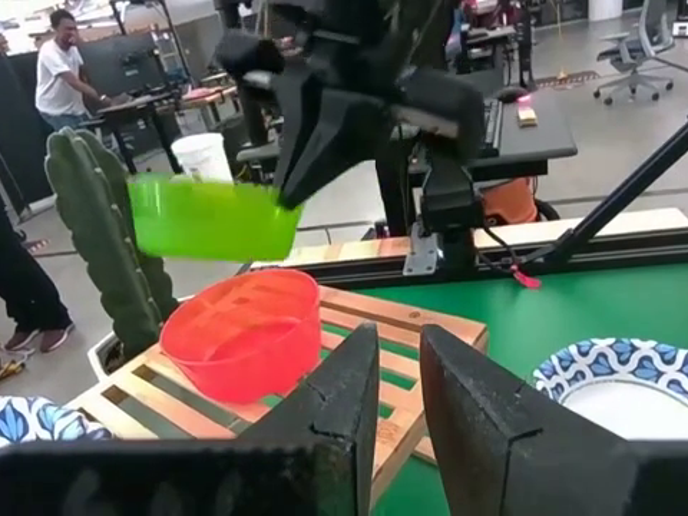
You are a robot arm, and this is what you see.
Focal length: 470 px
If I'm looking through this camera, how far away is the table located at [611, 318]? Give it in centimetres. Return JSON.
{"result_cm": 56.5}
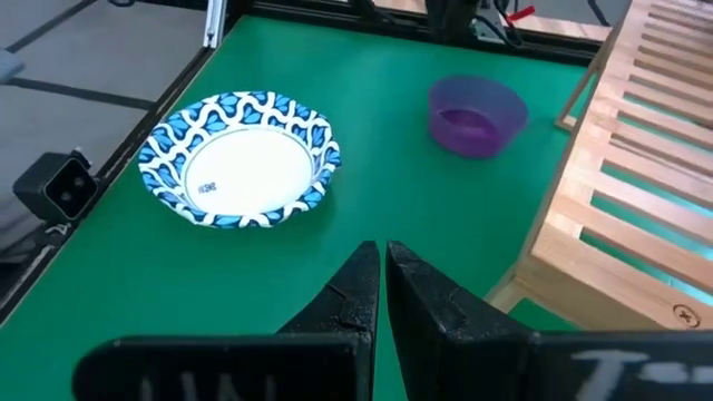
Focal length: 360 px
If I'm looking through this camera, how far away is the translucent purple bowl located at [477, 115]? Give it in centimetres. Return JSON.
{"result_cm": 47.3}
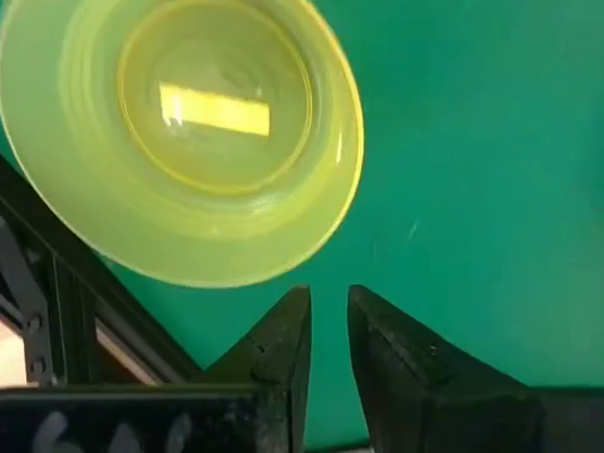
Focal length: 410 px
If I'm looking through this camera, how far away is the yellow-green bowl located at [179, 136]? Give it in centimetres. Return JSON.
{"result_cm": 17.0}
